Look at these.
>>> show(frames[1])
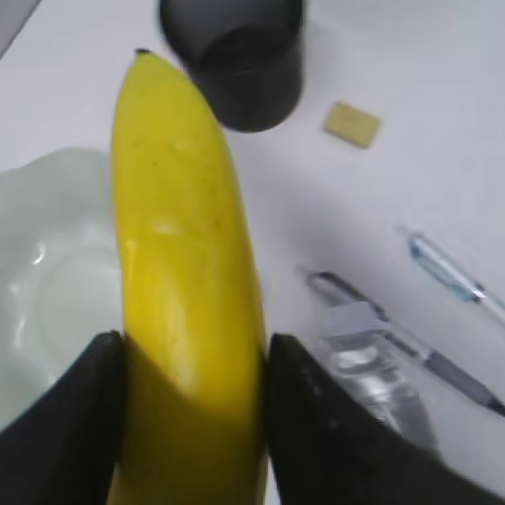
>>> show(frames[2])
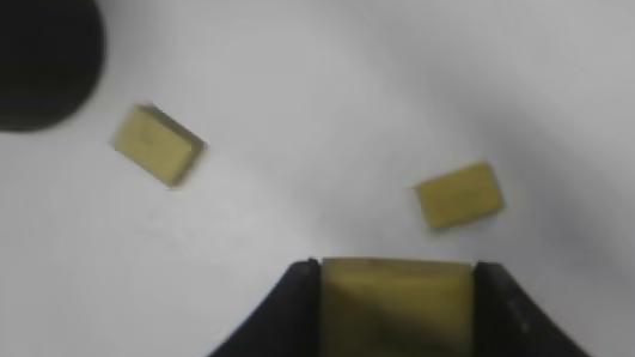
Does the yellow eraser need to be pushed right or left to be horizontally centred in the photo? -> right
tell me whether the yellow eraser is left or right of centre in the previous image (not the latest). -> right
